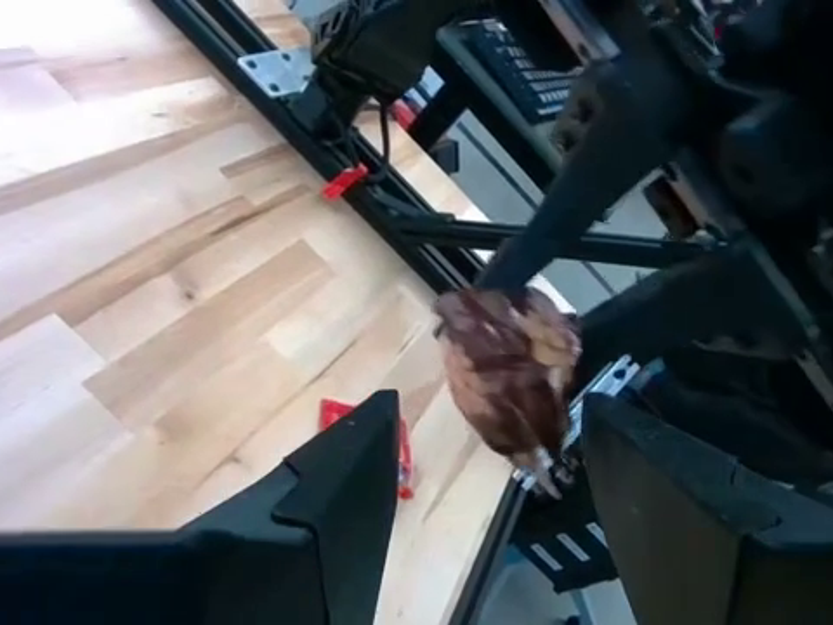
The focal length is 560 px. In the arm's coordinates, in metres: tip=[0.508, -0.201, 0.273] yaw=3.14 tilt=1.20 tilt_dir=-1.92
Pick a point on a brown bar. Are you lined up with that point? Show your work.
Brown bar: at (507, 368)
Spot straight below the gripper: below the picture
Error right in the picture ~ 0.001 m
Error up in the picture ~ 0.010 m
Picture right, in the arm's axes = (cos(yaw), sin(yaw)) = (cos(3.14), sin(3.14)) = (-1.000, 0.002)
Picture up, in the arm's axes = (-sin(yaw), cos(yaw)) = (-0.002, -1.000)
Move = error right * picture right + error up * picture up = 0.001 * (-1.000, 0.002) + 0.010 * (-0.002, -1.000) = (-0.001, -0.010) m
New position = tip + move = (0.508, -0.201) + (-0.001, -0.010) = (0.507, -0.211) m
Distance to move = sqrt((-0.001)**2 + (-0.010)**2) = 0.010 m
Lined up (within 0.02 m)? 0.010 < 0.02, so yes
